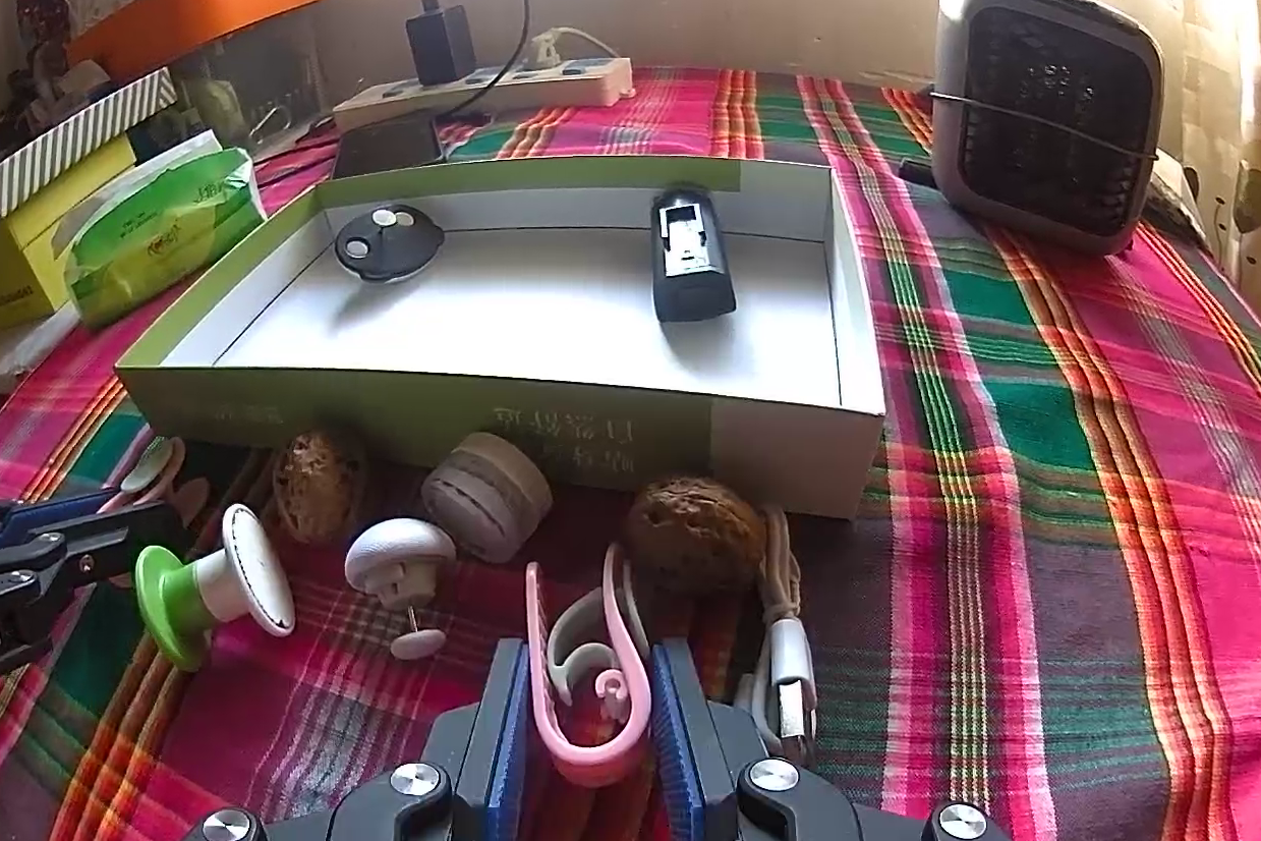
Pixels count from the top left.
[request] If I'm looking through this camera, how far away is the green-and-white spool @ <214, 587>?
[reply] ~4.9 inches
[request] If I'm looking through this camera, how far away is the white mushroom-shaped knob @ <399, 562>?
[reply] ~5.1 inches
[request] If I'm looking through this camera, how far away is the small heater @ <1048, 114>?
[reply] ~7.2 inches
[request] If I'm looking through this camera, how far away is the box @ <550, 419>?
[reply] ~5.7 inches
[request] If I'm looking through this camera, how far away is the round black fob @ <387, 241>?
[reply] ~9.4 inches
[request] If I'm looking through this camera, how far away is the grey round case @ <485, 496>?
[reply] ~5.3 inches
